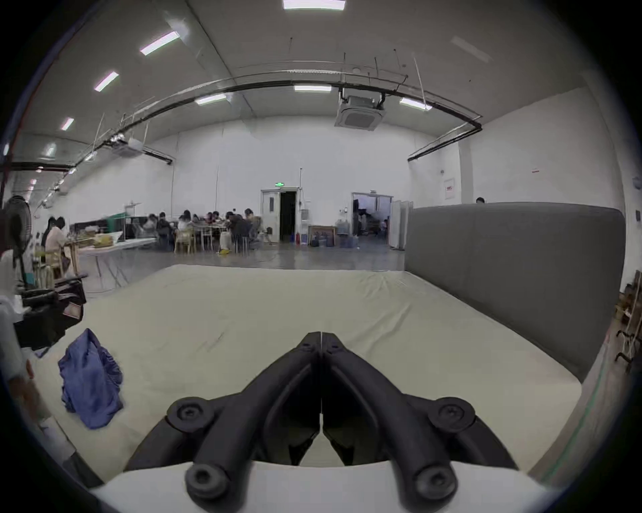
quick q: the spot at pixel column 174, row 375 under 0.7 m from the cam? True or false? -> true
Please estimate how far the spot at pixel column 174, row 375 lies from the spot at pixel column 257, row 149. -> 8.09 m
Tell me how far into the scene the spot at pixel column 360, row 160 sits, measured from the camera. -> 6.93 m
closer to camera: the spot at pixel column 424, row 397 or the spot at pixel column 256, row 159? -> the spot at pixel column 424, row 397
The spot at pixel column 360, row 160 to the spot at pixel column 424, row 397, how far? -> 7.96 m
